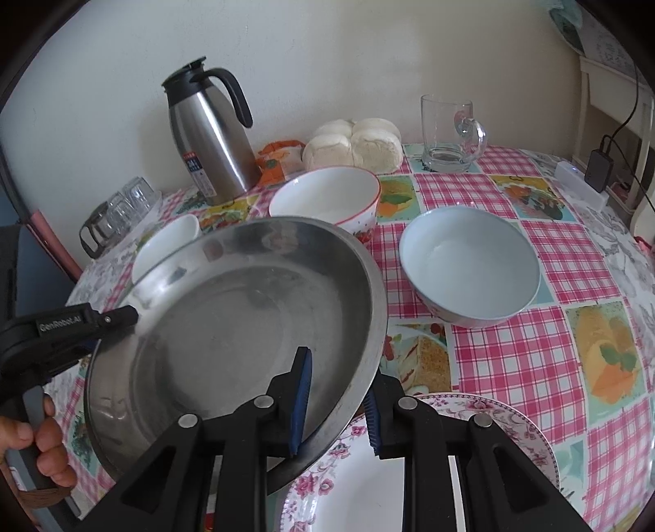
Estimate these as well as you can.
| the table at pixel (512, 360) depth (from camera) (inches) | 6 |
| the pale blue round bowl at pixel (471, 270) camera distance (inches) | 7 |
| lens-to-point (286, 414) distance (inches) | 3 |
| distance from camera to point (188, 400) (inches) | 6 |
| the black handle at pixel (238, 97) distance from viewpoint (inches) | 11 |
